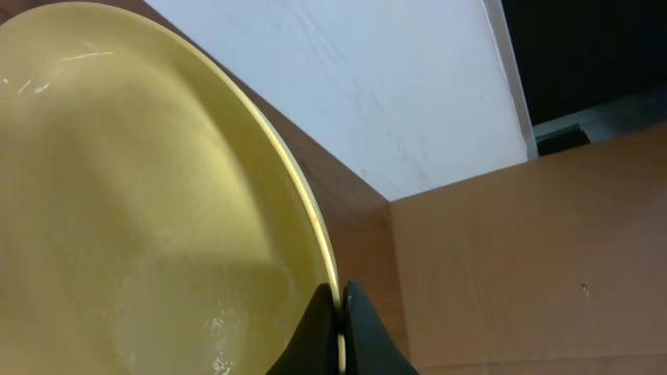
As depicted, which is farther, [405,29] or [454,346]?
[454,346]

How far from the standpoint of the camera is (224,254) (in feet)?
0.36

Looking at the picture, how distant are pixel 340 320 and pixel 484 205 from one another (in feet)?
2.60

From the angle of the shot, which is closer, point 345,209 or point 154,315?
point 154,315

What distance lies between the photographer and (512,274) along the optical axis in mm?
700

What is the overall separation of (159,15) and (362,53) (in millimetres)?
277

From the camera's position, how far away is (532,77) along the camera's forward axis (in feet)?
2.21

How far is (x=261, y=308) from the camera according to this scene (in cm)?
11.3

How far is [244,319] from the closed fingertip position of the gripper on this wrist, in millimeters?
37

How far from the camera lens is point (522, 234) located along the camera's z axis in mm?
719

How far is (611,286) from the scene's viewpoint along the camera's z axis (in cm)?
60.8

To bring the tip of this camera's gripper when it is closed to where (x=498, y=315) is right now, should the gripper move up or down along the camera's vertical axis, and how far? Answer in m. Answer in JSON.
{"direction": "down", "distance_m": 0.229}

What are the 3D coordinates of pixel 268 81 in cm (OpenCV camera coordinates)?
(-10.0, -16.8, 54.5)

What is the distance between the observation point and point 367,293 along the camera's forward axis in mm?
668

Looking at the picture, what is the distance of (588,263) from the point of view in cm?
63.9

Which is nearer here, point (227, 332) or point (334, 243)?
point (227, 332)

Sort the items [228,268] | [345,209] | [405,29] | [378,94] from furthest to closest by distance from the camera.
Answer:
[345,209]
[378,94]
[405,29]
[228,268]

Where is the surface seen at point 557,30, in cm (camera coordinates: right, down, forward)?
(39.9, -27.4, 58.9)

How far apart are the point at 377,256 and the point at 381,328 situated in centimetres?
71.3

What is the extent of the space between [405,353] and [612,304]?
393 millimetres

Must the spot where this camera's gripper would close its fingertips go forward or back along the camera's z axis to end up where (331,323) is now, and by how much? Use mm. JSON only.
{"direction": "back", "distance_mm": 24}

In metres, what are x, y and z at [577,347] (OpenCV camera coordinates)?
(0.446, 0.291, 0.604)

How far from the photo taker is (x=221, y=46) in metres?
0.48

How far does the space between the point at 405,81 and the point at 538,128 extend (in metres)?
0.45

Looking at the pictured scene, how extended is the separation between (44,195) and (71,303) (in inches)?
1.62

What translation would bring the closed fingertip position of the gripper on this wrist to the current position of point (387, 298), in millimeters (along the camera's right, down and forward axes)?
(123, 208, 635)

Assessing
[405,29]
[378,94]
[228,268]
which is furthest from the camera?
[378,94]
